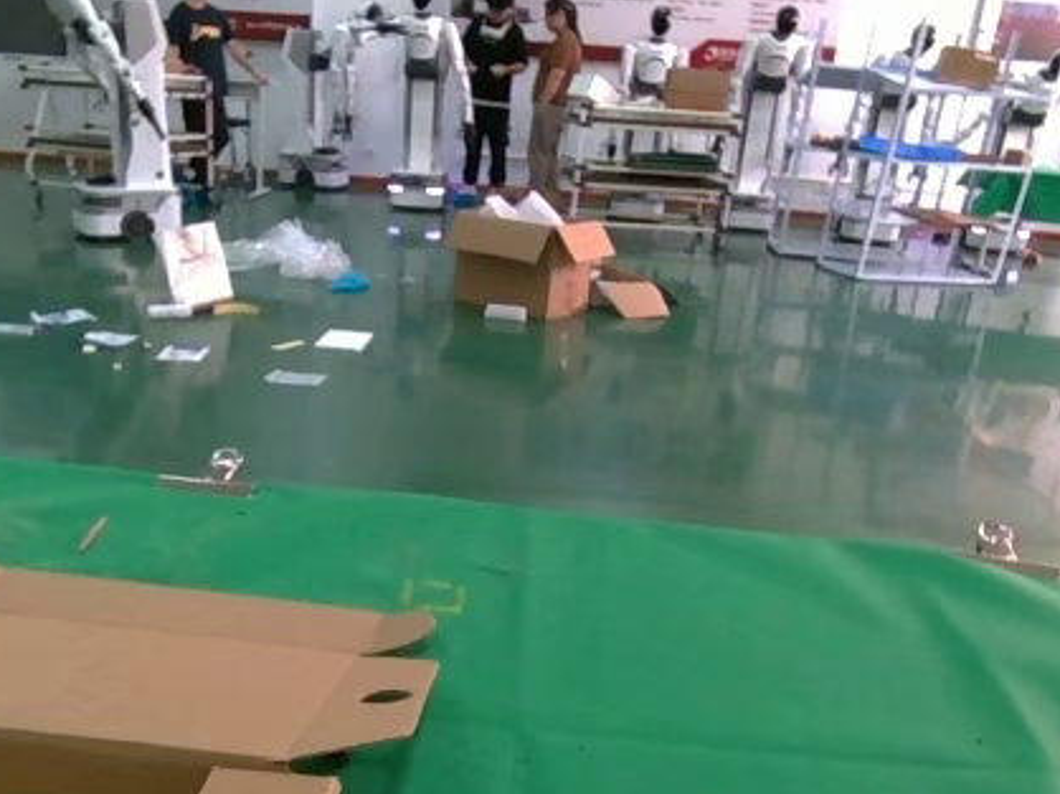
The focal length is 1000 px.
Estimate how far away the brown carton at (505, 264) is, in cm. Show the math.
Actual size ≈ 56.8 cm
Edge pixels: (458, 260), (589, 272)
Size in the image = √((589 − 458)² + (272 − 260)²) = 132 px
Distance from the camera = focal length × actual size / size in the image = 1000 × 56.8 / 132 = 430.3 cm
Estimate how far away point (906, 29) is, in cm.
538.3
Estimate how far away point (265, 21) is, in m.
5.805
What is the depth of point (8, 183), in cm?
581.6
